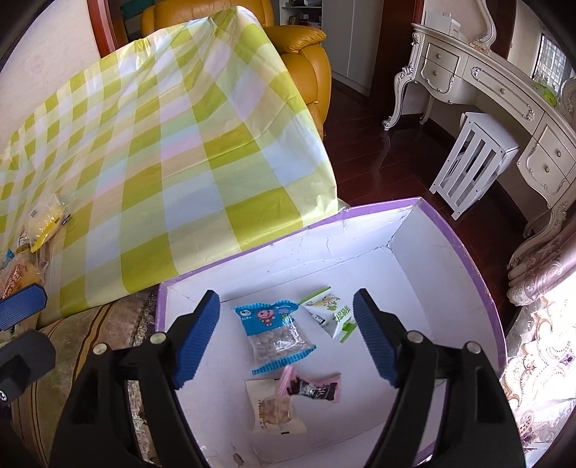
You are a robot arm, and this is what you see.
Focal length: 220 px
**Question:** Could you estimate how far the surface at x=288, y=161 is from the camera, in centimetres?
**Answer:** 20.7

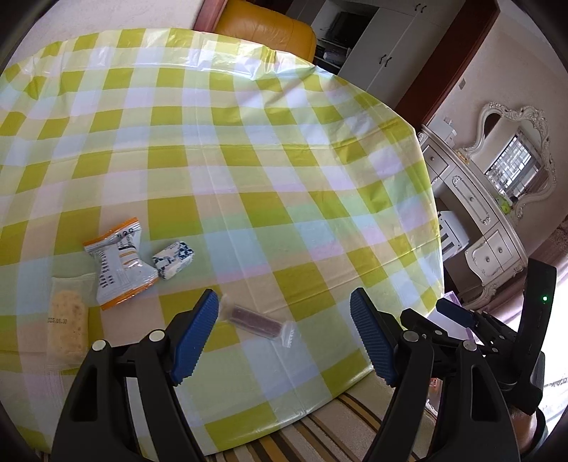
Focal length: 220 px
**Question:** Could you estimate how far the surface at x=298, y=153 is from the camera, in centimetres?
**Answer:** 37.2

